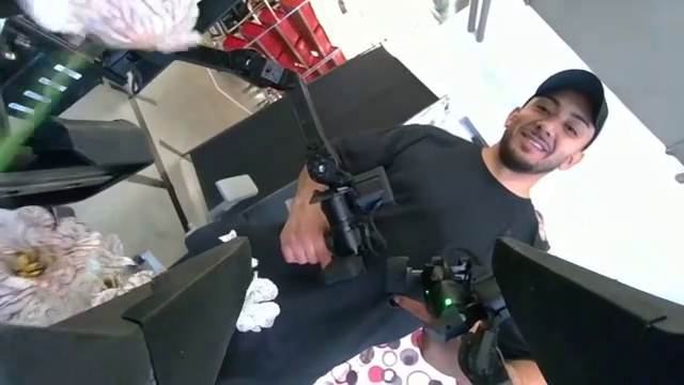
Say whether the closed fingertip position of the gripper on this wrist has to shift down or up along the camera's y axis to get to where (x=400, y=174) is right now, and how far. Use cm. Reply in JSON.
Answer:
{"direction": "up", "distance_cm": 6.3}

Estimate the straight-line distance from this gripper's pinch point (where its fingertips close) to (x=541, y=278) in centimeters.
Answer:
4.6

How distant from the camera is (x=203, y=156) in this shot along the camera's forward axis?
2520 millimetres

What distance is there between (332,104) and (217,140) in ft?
2.993

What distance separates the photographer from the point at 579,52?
2942 mm

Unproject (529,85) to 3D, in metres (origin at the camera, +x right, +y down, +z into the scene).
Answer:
(1.649, -0.983, 3.060)

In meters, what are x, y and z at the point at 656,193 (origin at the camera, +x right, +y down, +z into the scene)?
(2.440, -0.019, 2.676)

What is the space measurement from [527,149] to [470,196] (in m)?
0.148

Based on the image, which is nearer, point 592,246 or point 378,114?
point 378,114

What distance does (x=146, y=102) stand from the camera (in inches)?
101.40

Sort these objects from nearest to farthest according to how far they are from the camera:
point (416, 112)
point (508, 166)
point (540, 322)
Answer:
point (540, 322)
point (508, 166)
point (416, 112)

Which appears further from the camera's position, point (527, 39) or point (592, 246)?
point (527, 39)

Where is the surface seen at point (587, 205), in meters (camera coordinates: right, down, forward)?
(1.958, 0.083, 2.766)

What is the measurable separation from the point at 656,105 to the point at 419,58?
1937 millimetres

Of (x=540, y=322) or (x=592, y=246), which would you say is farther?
(x=592, y=246)

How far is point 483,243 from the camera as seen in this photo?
0.665 metres

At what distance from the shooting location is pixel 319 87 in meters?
2.427

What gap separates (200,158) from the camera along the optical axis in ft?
8.266

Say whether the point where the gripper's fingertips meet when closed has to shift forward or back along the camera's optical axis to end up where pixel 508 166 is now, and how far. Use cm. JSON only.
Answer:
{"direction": "forward", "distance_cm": 61.1}

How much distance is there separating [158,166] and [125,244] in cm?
74.9

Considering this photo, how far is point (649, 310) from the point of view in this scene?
63 mm

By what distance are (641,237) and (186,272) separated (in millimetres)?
3472

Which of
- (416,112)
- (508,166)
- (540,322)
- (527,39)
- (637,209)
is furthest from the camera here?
(527,39)

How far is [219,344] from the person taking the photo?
86 millimetres

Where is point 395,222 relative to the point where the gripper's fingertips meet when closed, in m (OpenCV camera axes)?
(0.093, 0.036, 0.583)

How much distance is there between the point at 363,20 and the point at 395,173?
12.025 feet

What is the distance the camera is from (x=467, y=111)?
3.145m
